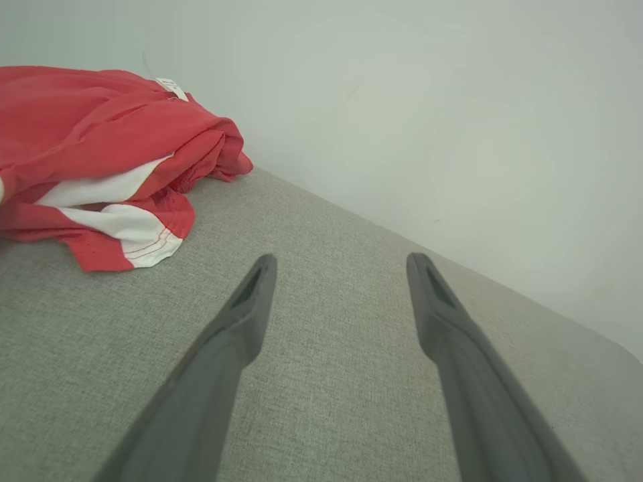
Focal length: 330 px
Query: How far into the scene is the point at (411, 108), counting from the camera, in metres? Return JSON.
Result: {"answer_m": 0.554}
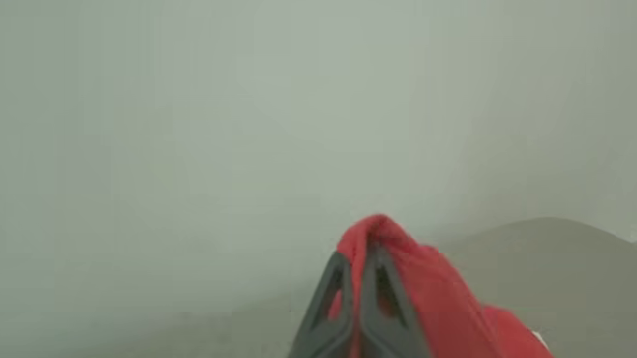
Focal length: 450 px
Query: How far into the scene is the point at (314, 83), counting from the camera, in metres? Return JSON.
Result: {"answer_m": 0.528}
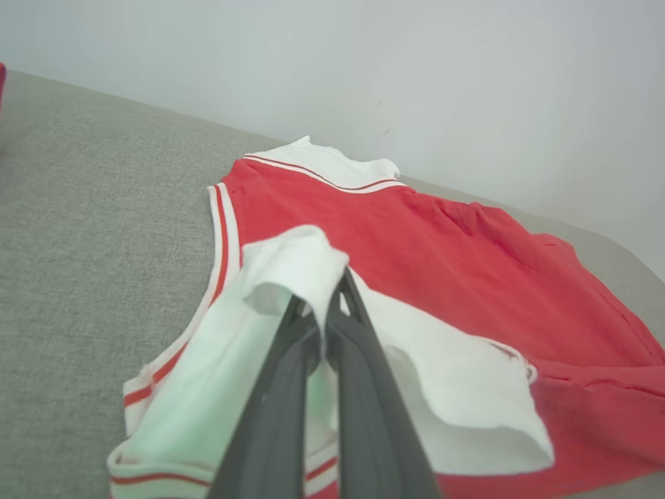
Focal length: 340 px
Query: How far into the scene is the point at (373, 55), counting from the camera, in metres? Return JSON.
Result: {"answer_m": 0.472}
